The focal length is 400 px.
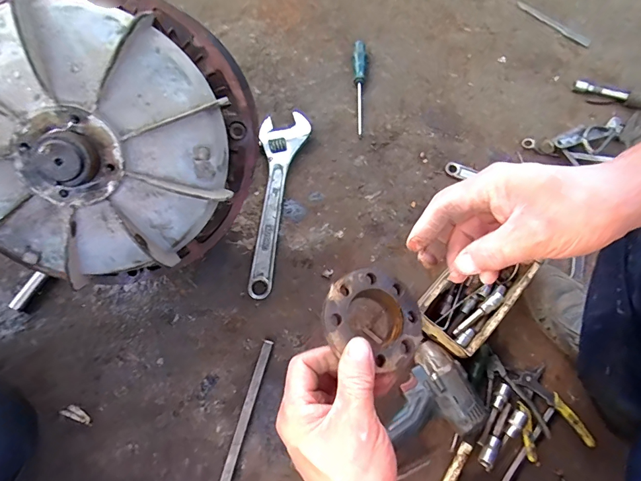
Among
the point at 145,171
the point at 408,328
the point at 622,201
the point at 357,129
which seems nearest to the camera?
the point at 622,201

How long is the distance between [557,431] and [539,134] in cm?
56.8

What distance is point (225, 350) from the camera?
63.1 cm

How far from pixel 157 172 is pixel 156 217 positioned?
4.3 cm

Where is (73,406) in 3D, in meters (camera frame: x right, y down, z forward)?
(-0.369, 0.248, 0.594)

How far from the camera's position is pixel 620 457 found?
593 millimetres

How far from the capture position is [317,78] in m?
0.857

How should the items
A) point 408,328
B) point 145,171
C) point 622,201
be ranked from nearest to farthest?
point 622,201, point 408,328, point 145,171

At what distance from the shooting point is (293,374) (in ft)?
0.922

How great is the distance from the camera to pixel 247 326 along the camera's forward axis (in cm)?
64.7

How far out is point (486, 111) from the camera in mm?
836

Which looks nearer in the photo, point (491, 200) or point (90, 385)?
point (491, 200)

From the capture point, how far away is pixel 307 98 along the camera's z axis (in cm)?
83.2

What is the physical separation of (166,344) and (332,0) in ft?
2.817

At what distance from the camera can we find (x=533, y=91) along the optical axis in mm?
873

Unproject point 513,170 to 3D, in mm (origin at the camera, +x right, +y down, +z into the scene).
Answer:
(131, -48, 272)

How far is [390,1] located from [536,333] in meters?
0.826

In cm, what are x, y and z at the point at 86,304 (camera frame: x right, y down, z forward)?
(-38.2, 10.5, 65.2)

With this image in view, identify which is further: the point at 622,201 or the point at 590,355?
the point at 590,355

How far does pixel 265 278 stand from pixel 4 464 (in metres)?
0.398

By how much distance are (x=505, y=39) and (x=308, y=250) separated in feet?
2.341

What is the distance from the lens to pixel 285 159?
2.448 feet

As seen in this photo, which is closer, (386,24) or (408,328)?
(408,328)
